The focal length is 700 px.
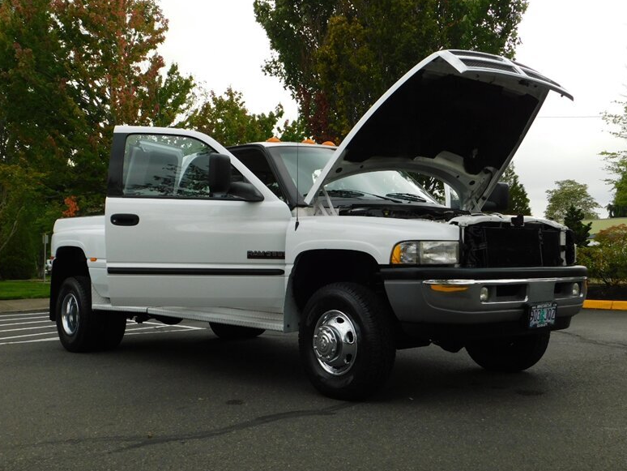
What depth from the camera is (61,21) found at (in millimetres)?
17599

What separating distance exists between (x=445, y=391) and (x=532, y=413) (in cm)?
89

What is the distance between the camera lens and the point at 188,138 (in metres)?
6.21

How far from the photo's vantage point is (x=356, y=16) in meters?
20.2

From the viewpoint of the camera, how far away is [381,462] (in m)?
3.67

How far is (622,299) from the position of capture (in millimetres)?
14195

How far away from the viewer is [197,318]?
615 cm

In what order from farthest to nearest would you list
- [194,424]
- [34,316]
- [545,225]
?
[34,316], [545,225], [194,424]

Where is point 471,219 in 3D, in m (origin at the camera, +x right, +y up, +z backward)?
(1.09, 0.11, -4.86)

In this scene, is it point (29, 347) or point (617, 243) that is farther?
point (617, 243)

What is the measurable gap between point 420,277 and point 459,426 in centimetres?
98

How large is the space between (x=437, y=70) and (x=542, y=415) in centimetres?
252

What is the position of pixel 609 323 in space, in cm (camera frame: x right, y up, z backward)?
(444, -132, -1053)

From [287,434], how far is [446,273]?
4.79ft

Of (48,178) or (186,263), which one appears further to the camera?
(48,178)

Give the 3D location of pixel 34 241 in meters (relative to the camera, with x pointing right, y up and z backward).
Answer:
(-19.93, -0.46, -50.40)

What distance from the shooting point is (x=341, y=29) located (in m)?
18.9

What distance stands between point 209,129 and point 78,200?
3.98m

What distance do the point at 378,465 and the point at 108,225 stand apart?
3.53m

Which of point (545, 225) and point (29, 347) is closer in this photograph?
point (545, 225)

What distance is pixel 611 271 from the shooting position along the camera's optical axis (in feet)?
48.5

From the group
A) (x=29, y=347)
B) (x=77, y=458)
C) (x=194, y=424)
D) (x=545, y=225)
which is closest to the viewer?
(x=77, y=458)

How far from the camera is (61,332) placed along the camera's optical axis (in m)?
7.84
